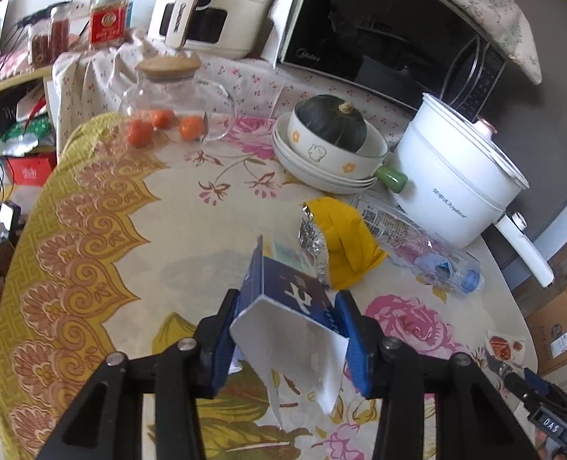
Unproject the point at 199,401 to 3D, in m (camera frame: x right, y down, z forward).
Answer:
(-0.062, 0.125, 0.144)

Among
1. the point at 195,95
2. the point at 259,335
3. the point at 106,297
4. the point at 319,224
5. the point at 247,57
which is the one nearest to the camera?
the point at 259,335

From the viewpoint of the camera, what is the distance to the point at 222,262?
0.228m

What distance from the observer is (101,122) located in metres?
0.303

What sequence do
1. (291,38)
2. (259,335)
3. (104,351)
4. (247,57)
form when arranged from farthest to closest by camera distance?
(247,57)
(291,38)
(104,351)
(259,335)

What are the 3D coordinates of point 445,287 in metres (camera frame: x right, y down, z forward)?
(0.224, 0.080, 0.287)

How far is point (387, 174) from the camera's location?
1.018 ft

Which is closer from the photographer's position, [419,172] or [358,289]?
[358,289]

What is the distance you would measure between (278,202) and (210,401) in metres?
0.228

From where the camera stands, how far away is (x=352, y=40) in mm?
307

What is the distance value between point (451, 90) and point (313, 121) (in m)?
0.348

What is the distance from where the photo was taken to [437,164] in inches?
11.14

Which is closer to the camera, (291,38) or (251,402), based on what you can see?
(251,402)

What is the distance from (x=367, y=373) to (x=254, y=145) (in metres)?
0.358

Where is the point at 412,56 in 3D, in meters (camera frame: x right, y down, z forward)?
(0.227, -0.312, 0.320)

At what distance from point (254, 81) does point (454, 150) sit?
1.118ft

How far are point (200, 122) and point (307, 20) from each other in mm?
230

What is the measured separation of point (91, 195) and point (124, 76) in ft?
0.895

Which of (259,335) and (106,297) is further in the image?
(106,297)

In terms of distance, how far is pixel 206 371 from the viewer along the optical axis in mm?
68

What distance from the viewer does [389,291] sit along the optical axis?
0.259 meters

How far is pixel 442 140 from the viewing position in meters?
0.268

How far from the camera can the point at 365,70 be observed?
35.3 centimetres
